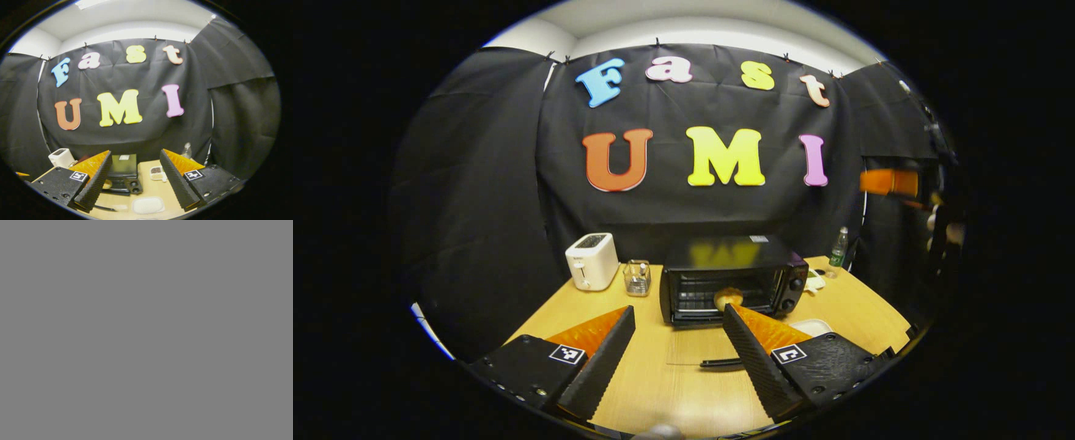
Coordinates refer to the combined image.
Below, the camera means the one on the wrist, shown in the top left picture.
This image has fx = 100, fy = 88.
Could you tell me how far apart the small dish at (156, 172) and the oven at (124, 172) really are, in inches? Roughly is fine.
Around 12 inches, point to point.

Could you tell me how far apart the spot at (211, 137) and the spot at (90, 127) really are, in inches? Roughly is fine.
Around 47 inches, point to point.

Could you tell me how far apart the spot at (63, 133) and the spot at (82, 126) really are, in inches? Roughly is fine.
Around 9 inches, point to point.

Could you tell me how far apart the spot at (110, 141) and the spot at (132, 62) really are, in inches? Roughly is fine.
Around 33 inches, point to point.

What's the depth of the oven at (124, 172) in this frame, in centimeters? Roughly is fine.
About 31 centimeters from the camera.

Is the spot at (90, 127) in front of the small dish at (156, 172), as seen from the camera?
No

